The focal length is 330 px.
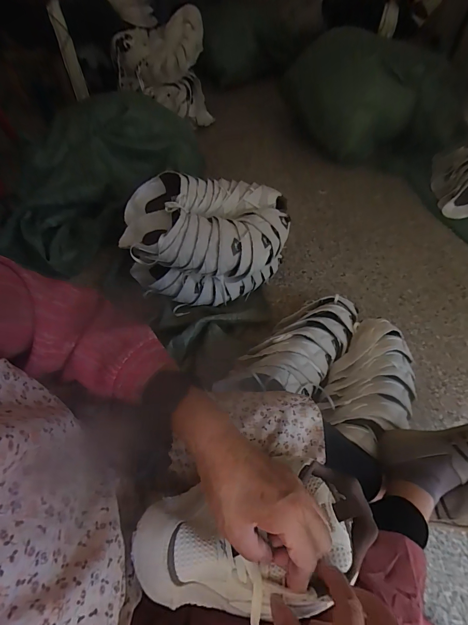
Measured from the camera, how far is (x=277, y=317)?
100.7cm

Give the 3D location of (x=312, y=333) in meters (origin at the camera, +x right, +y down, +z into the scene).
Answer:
(0.194, 0.052, 0.818)

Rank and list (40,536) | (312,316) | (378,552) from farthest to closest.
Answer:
(312,316) > (378,552) > (40,536)

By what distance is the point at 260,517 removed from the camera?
0.256 meters

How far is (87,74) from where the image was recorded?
2.256 m

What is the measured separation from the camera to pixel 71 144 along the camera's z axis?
133.3cm

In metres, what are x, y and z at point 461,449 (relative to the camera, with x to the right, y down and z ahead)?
(0.389, 0.234, 0.564)

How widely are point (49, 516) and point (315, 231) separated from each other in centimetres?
120.5

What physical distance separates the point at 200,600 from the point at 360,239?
3.905ft

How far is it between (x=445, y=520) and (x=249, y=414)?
45.0cm

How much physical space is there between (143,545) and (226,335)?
674mm

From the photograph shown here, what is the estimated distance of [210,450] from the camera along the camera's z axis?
0.271m

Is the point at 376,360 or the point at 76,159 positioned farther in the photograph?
the point at 76,159

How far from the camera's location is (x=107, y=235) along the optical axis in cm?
119.0

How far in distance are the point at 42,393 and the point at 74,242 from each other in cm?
103.3

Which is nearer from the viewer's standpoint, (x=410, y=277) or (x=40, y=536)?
(x=40, y=536)

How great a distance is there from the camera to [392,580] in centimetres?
36.4

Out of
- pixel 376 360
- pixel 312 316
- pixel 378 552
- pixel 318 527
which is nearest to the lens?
pixel 318 527

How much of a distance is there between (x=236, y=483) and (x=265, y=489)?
2.3 centimetres

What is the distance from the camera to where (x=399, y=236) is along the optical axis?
1.243m

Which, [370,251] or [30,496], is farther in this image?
[370,251]

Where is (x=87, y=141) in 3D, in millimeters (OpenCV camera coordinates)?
(-579, -678, 1308)

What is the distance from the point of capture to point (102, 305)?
1.146 ft
